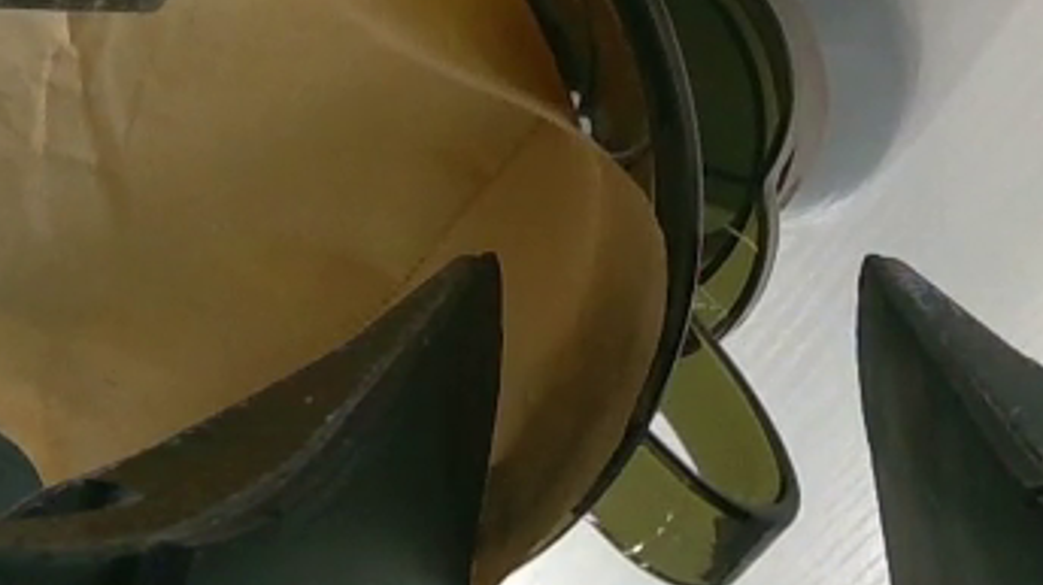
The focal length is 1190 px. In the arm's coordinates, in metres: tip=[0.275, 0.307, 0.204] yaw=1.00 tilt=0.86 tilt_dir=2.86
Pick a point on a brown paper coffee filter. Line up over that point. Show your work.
Brown paper coffee filter: at (159, 207)
Where the gripper would land: (759, 215)
Error right in the image ≈ -0.069 m
Error up in the image ≈ 0.007 m
Image right, in the arm's axes = (cos(yaw), sin(yaw)) = (cos(1.00), sin(1.00)) = (0.540, 0.841)
Image up, in the arm's axes = (-sin(yaw), cos(yaw)) = (-0.841, 0.540)
Move = error right × image right + error up × image up = -0.069 × (0.540, 0.841) + 0.007 × (-0.841, 0.540) = (-0.043, -0.054) m
Target = tip + move = (0.275, 0.307) + (-0.043, -0.054) = (0.232, 0.253) m
Distance to move = √((-0.043)² + (-0.054)²) = 0.069 m
Lined up before moving (within 0.02 m)? 0.069 ≥ 0.02, so no
